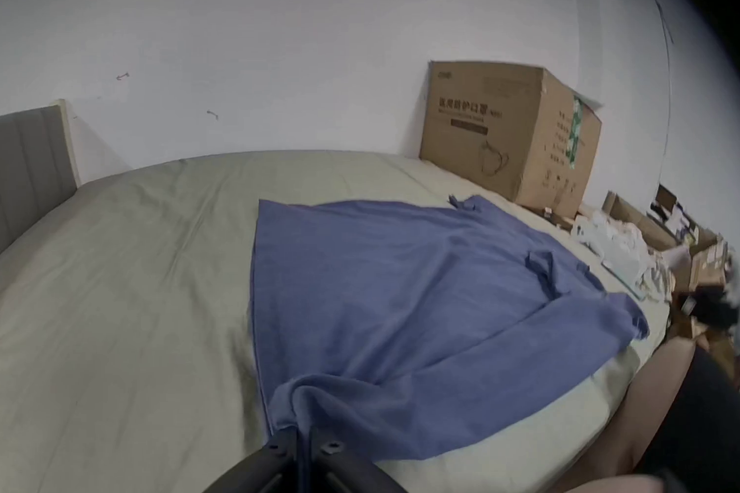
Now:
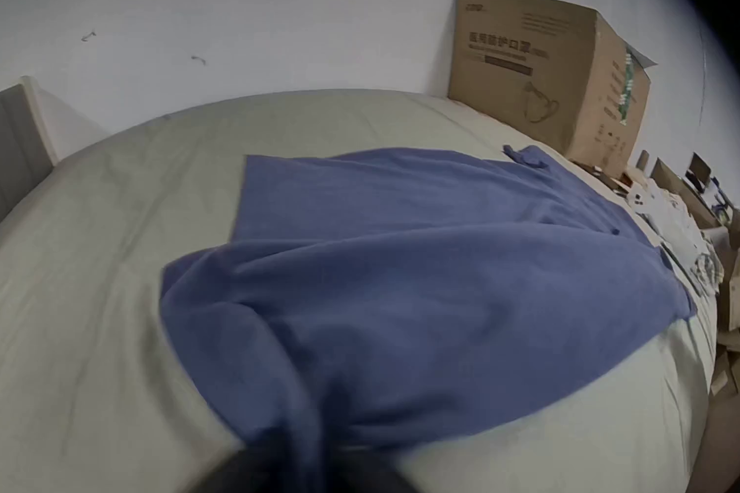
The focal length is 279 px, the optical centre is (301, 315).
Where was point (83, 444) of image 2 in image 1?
[162, 331]
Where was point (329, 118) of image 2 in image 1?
[316, 175]
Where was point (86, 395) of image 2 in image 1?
[165, 309]
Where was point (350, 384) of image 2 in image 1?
[319, 299]
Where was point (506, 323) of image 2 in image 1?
[408, 283]
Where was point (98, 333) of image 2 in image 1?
[169, 283]
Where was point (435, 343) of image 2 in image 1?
[364, 287]
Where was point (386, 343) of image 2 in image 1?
[337, 285]
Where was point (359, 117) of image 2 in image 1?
[338, 176]
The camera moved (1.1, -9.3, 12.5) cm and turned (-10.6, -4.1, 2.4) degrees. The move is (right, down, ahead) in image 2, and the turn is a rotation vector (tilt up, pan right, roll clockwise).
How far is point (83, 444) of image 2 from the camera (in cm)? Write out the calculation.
In image 1: (162, 331)
Lens distortion: too large to triangulate
Estimated depth: about 10.9 cm
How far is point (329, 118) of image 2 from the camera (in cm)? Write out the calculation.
In image 1: (316, 175)
Lens distortion: too large to triangulate
Estimated depth: about 43.3 cm
